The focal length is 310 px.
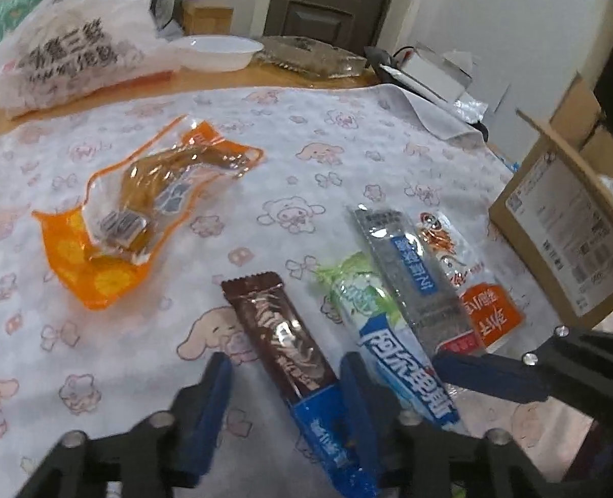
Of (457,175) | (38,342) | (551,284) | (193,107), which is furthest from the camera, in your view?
(457,175)

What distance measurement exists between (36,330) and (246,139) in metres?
0.218

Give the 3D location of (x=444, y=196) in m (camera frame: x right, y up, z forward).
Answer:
(0.135, 0.054, 0.280)

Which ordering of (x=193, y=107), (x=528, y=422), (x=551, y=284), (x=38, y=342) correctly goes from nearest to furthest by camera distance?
1. (x=38, y=342)
2. (x=528, y=422)
3. (x=551, y=284)
4. (x=193, y=107)

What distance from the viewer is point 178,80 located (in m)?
0.336

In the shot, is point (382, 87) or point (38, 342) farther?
point (382, 87)

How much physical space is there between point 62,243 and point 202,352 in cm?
9.4

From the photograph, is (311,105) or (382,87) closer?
(311,105)

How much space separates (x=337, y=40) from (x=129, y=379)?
2.351 metres

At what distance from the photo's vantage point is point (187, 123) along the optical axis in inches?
8.97

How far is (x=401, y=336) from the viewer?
0.476 feet

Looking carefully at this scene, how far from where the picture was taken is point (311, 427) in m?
0.107

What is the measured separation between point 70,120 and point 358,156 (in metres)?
0.298

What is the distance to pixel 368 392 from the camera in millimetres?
92

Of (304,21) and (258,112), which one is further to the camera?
(304,21)

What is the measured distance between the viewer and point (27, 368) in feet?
0.300

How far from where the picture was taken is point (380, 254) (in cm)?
18.6

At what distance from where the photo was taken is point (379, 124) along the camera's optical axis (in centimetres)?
35.8

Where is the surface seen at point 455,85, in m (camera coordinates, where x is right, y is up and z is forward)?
(0.233, 0.257, 0.394)

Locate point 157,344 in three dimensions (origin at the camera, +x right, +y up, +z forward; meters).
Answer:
(-0.067, -0.042, 0.123)

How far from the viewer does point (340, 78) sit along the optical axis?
46.9 cm

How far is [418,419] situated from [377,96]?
459 millimetres

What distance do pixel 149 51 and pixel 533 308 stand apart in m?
0.466
